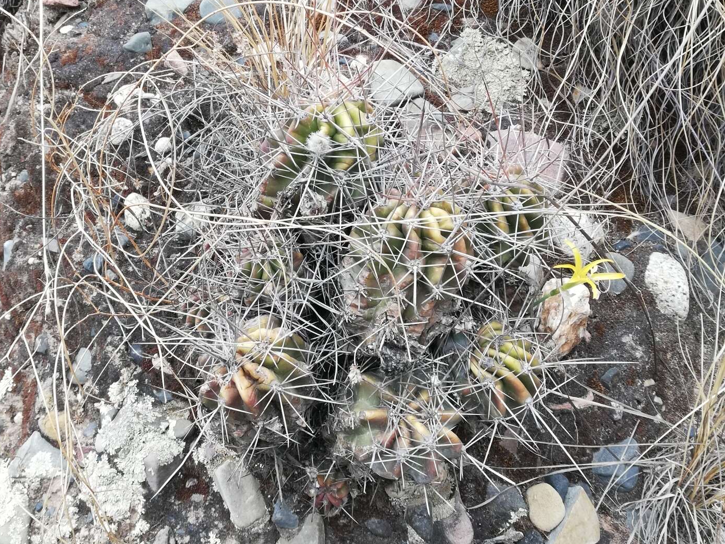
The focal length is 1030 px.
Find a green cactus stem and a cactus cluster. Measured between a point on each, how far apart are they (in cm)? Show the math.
Green cactus stem: at (405, 261), depth ≈ 53.8 cm
Cactus cluster: at (361, 310), depth ≈ 55.4 cm
Difference in the image plane ≈ 3.6 cm
Depth difference = 55.4 - 53.8 = 1.6 cm
Total distance = √(difference in the image plane² + depth difference²) = √(3.6² + 1.6²) = 3.9 cm
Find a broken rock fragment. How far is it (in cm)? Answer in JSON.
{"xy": [566, 543], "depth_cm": 58.6}
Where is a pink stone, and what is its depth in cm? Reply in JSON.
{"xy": [529, 156], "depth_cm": 68.3}
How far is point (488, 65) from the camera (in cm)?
76.3
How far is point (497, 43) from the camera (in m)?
0.769
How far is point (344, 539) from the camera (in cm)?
59.5
